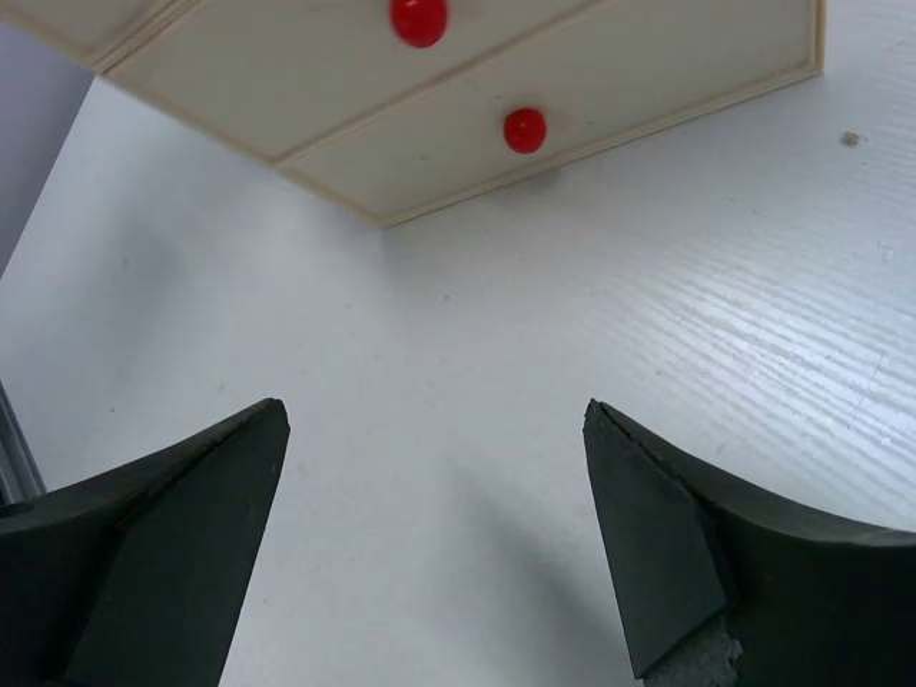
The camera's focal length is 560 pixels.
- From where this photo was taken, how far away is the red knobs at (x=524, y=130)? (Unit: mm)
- Around 237 mm.
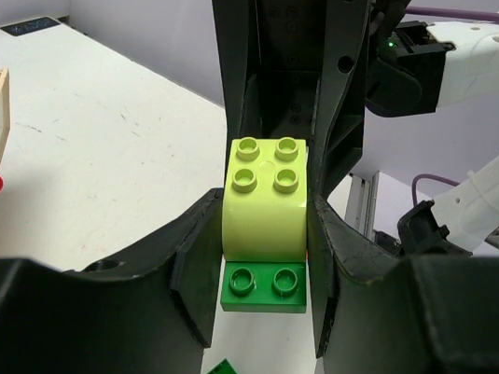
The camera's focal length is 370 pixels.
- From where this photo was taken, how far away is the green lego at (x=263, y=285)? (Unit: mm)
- Around 133 mm.
